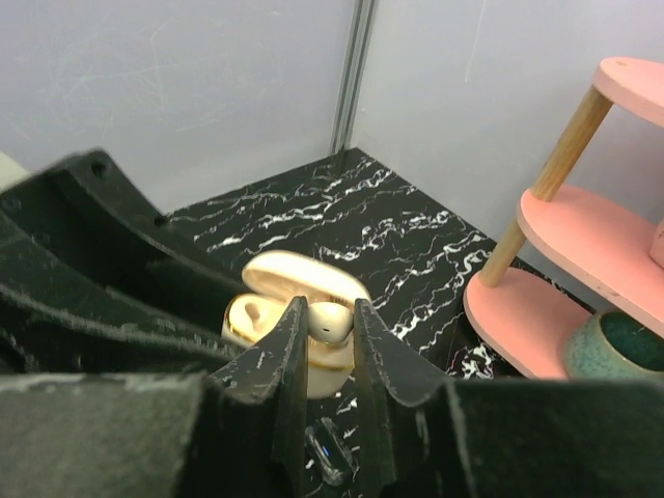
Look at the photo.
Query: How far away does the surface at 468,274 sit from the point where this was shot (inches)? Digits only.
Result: 26.8
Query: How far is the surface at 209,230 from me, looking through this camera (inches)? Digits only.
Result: 25.7
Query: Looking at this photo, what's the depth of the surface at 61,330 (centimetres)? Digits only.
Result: 13.5
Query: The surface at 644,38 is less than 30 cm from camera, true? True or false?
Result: false
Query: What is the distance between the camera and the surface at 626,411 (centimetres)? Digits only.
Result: 3.2
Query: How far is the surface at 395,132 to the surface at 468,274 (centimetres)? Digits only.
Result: 33.4
